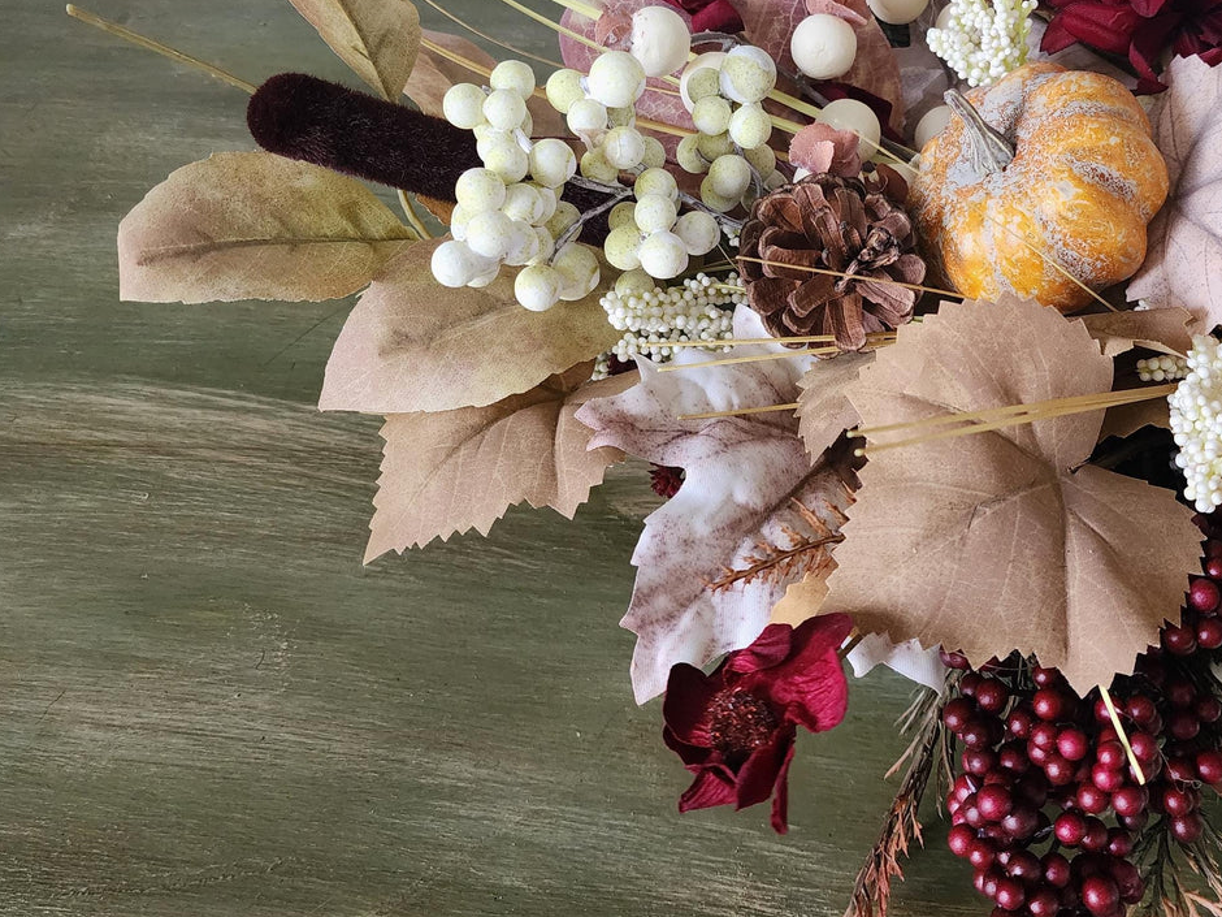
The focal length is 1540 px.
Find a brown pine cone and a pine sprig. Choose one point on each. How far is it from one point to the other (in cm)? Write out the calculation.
Brown pine cone: at (827, 254), depth: about 43.8 cm
Pine sprig: at (785, 554), depth: about 44.1 cm
Difference across the image: about 8.7 cm
Depth difference = 44.1 - 43.8 = 0.3 cm
Distance = sqrt(difference across the image^2 + depth difference^2) = sqrt(8.7^2 + 0.3^2) = 8.7 cm
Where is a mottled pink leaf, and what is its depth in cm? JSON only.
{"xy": [713, 502], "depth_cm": 45.9}
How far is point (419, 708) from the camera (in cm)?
52.1
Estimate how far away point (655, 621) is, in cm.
45.1
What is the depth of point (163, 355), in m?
0.616
